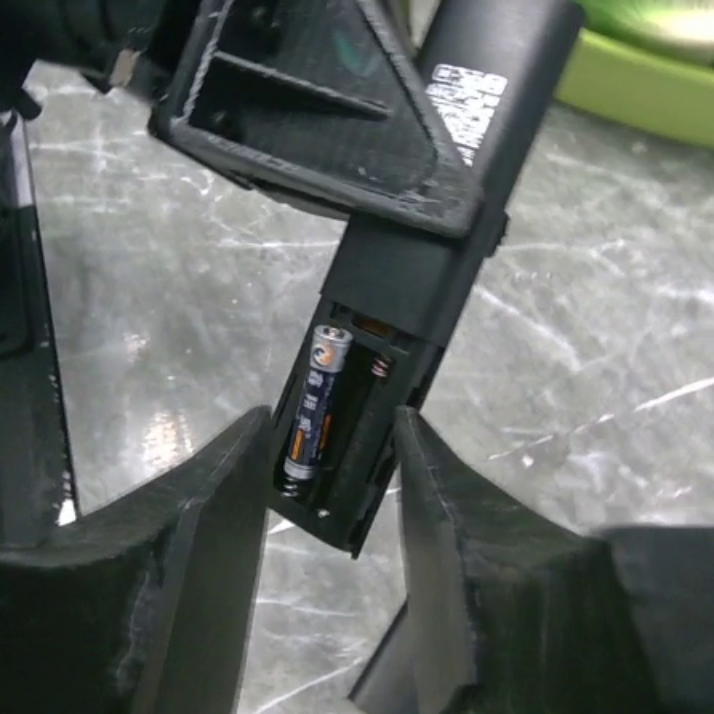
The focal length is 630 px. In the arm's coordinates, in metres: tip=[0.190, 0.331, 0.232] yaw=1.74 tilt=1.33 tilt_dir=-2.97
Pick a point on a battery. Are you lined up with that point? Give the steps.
Battery: pixel (330, 344)
Spot straight below the gripper: (337, 451)
Gap right in the picture ≈ -0.002 m
Gap up in the picture ≈ 0.025 m
Picture right, in the arm's axes = (cos(yaw), sin(yaw)) = (cos(1.74), sin(1.74)) = (-0.168, 0.986)
Picture up, in the arm's axes = (-sin(yaw), cos(yaw)) = (-0.986, -0.168)
Move = gap right * picture right + gap up * picture up = -0.002 * (-0.168, 0.986) + 0.025 * (-0.986, -0.168) = (-0.024, -0.006) m
Target = tip + move = (0.190, 0.331) + (-0.024, -0.006) = (0.166, 0.325) m
Distance to move = sqrt((-0.024)^2 + (-0.006)^2) = 0.025 m
Lined up (within 0.02 m)? 0.025 >= 0.02, so no
